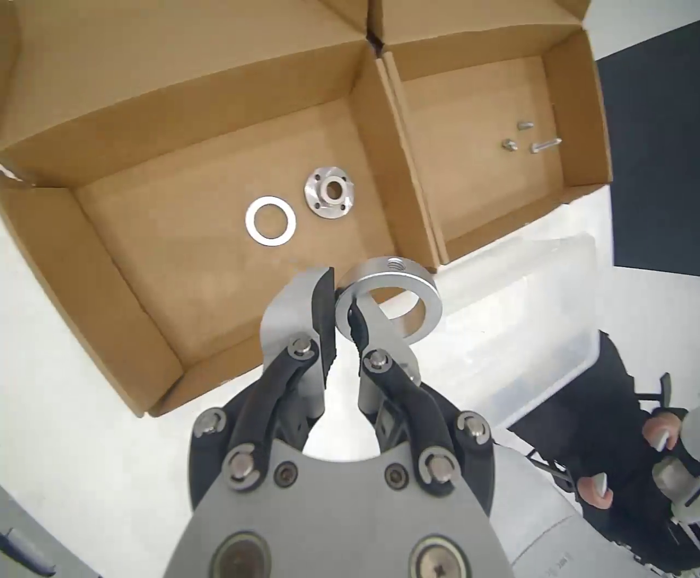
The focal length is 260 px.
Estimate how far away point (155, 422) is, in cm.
28.1
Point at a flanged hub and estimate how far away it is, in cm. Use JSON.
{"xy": [314, 191], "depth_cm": 28.3}
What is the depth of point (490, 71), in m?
0.330
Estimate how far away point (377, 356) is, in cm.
9.0
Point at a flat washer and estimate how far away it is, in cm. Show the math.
Location: (251, 219)
Edges: (244, 221), (296, 221)
Apparent size = 296 - 244 = 52 px
Physical size ~ 5.2 cm
Depth = focal length * physical size / apparent size = 260 * 5.2 / 52 = 26.0 cm
